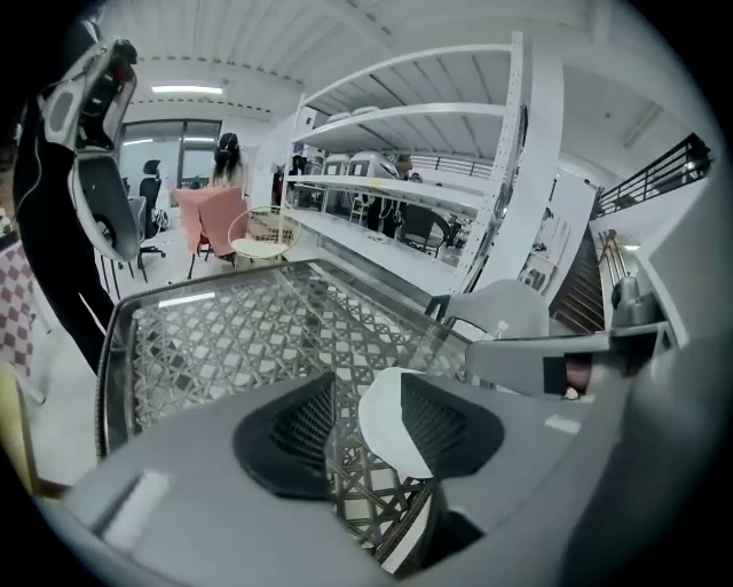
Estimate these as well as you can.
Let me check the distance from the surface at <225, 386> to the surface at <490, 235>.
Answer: About 141.1 cm apart.
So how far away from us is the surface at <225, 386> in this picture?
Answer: Roughly 17.7 cm from the viewpoint.
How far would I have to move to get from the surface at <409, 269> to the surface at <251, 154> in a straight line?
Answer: approx 488.6 cm
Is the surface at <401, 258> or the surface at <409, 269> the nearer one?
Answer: Closer: the surface at <409, 269>
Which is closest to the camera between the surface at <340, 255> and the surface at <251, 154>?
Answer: The surface at <340, 255> is nearer.
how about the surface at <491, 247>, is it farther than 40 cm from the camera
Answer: Yes
